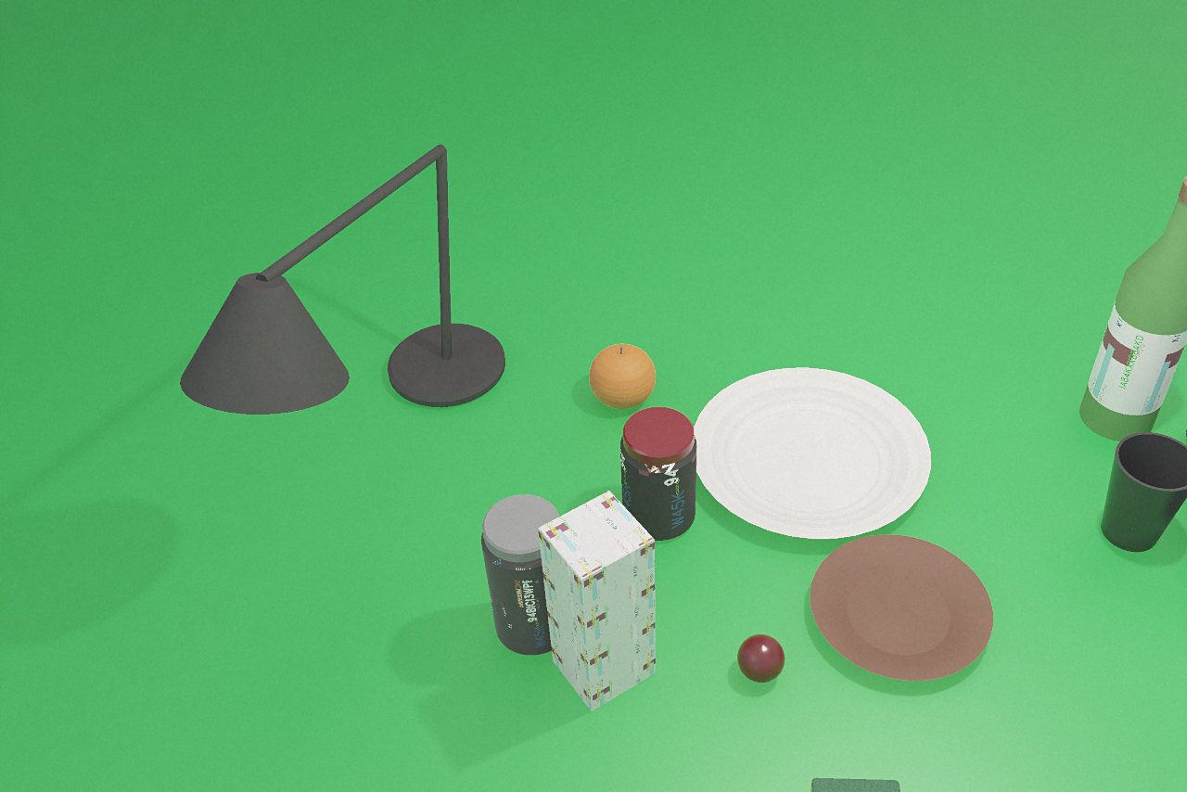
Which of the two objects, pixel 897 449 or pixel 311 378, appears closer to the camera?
pixel 311 378

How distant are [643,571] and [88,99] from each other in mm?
1401

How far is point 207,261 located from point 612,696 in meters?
0.860

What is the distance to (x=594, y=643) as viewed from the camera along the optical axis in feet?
3.282

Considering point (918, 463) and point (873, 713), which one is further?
point (918, 463)

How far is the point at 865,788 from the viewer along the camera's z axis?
968mm

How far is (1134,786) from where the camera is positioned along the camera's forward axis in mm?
993

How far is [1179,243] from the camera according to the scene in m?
1.126

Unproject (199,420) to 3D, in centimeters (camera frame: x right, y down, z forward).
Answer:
(-44.8, 2.8, 135.9)

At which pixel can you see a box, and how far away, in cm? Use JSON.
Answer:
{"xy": [600, 598], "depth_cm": 96.5}

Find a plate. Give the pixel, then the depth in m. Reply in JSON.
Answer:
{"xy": [901, 607], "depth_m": 1.128}

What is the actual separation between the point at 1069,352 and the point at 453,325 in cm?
72.1

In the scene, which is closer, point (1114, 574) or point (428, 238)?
point (1114, 574)

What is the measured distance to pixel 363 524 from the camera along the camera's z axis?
1236 millimetres

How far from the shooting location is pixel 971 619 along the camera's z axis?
43.54 inches

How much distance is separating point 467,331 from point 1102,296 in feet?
2.525

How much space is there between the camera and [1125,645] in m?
1.093

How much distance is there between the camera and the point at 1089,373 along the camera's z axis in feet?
4.445

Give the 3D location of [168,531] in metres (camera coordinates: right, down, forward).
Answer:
(-0.441, 0.141, 1.240)
